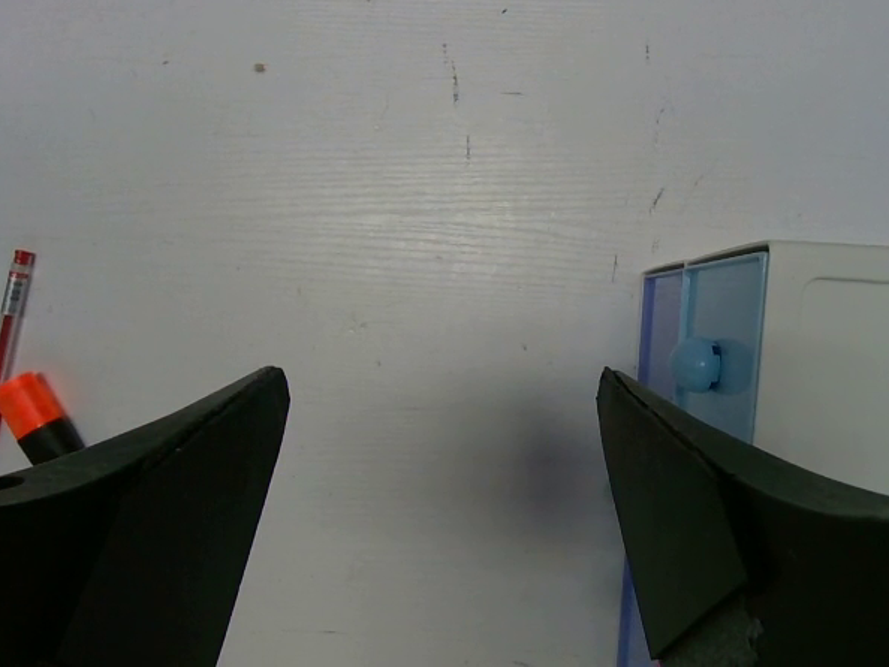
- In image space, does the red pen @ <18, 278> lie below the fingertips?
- no
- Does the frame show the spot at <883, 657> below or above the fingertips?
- below
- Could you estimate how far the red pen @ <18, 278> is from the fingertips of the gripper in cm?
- ~32.4 centimeters
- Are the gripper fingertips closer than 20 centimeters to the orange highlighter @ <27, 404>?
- no
